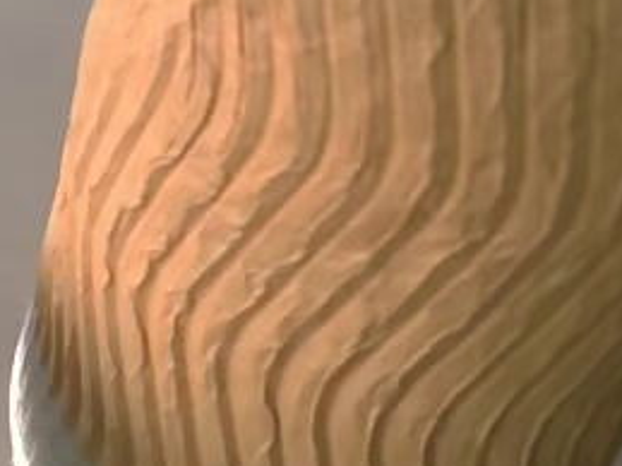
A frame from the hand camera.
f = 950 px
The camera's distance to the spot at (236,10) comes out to 2.4 inches.
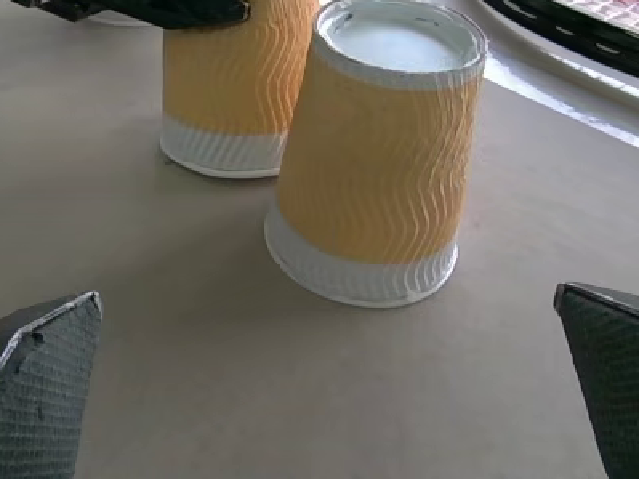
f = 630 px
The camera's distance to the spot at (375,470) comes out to 6.8 inches.
